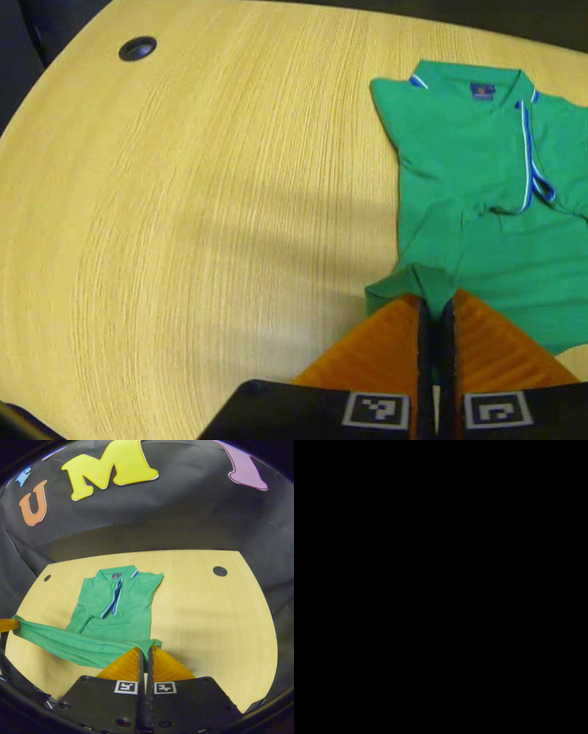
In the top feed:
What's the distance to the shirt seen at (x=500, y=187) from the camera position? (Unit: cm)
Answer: About 23.2 centimeters
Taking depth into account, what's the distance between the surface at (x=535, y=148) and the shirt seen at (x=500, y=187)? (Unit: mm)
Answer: About 61 millimeters
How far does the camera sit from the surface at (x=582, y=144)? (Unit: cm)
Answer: About 23.0 centimeters
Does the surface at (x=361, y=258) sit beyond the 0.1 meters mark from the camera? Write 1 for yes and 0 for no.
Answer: 1
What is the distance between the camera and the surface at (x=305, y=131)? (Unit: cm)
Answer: About 27.9 centimeters
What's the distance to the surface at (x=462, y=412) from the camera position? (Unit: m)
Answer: About 0.063 meters
